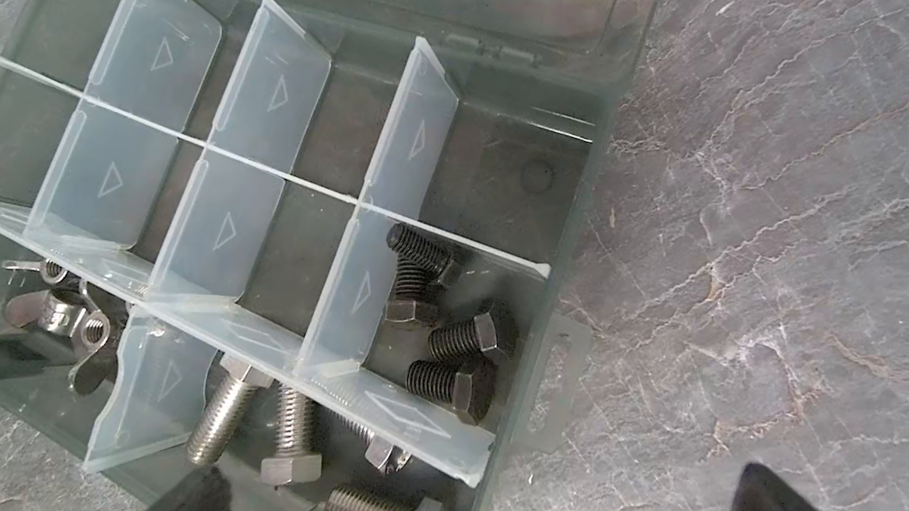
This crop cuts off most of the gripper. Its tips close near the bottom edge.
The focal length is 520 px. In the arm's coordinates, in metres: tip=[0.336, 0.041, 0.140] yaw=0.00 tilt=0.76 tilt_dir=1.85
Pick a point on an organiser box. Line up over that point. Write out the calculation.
Organiser box: pixel (499, 165)
Going straight down, the gripper lands at: (553, 418)
Offset right in the picture ~ -0.020 m
Offset up in the picture ~ 0.102 m
Picture right, in the arm's axes = (cos(yaw), sin(yaw)) = (cos(0.00), sin(0.00)) = (1.000, 0.000)
Picture up, in the arm's axes = (-sin(yaw), cos(yaw)) = (0.000, 1.000)
Move = offset right * picture right + offset up * picture up = -0.020 * (1.000, 0.000) + 0.102 * (0.000, 1.000) = (-0.020, 0.102) m
New position = tip + move = (0.336, 0.041) + (-0.020, 0.102) = (0.316, 0.143) m
Length of the move = sqrt((-0.020)**2 + 0.102**2) = 0.104 m
Lined up to begin with (within 0.02 m)? 0.104 >= 0.02, so no
